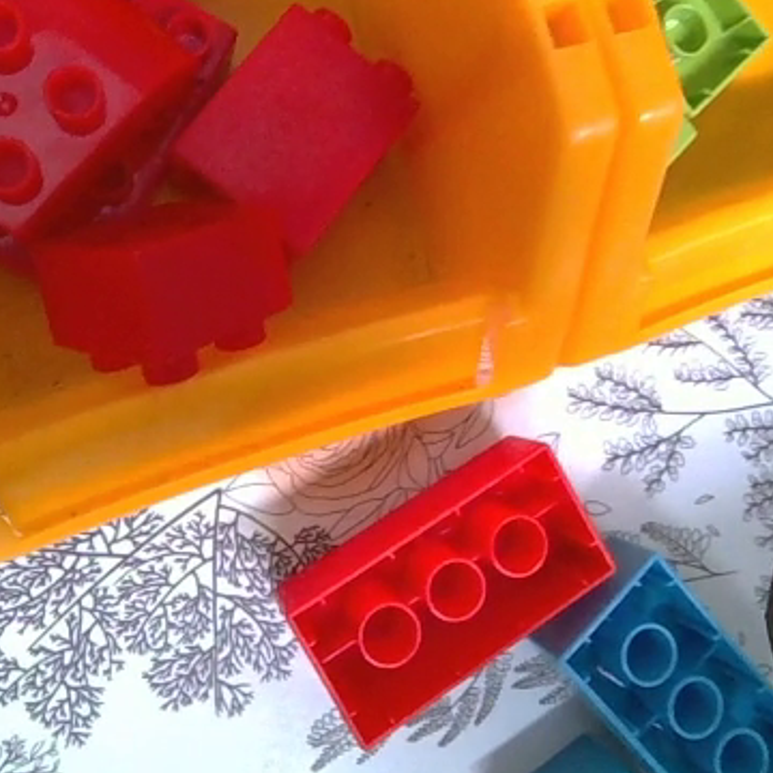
Question: Need to know: does aligning with the red lego seen at (471, 565) require a leftward move of the jaws? Format: JSON
Answer: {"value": false}

Question: What three-part shift, in the hand's frame, reaches the blue brick seen at (643, 647) (cm)? Format: JSON Use signs: + is left and up and forward.
Answer: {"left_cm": -6.2, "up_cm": -7.9, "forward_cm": 5.8}

Question: How much farther forward along the approach axis is the red lego seen at (471, 565) than the fingertips (cm)? Format: JSON
Answer: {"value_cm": 5.8}

